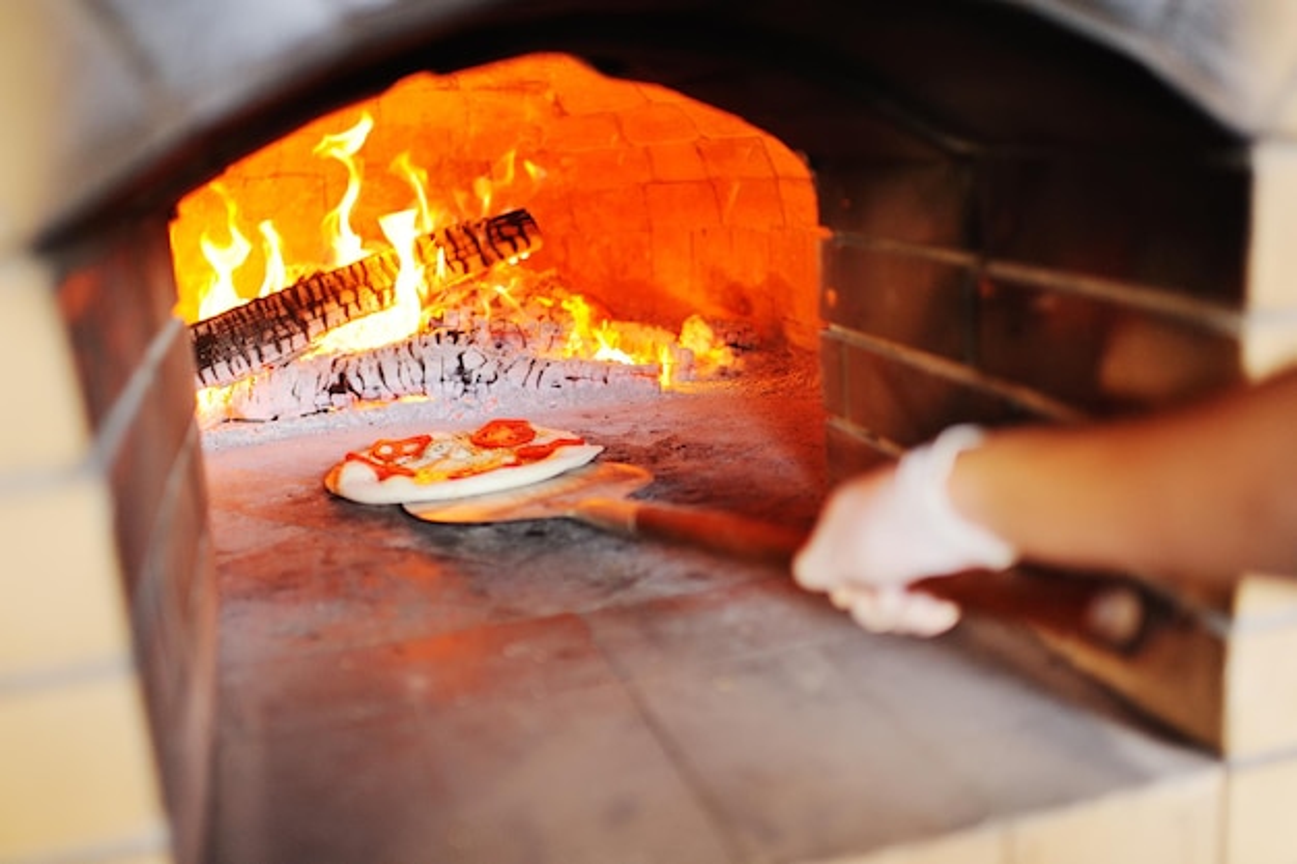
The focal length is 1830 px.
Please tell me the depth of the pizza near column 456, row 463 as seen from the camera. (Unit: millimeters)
1601 millimeters
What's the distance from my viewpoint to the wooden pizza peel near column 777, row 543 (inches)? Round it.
46 inches
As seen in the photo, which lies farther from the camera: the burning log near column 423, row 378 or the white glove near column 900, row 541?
the burning log
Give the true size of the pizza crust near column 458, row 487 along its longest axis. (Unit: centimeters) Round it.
24 centimeters
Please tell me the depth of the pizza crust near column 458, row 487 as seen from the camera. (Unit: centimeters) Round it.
154 centimeters
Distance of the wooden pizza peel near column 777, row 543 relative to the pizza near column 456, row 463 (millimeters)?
502 millimeters
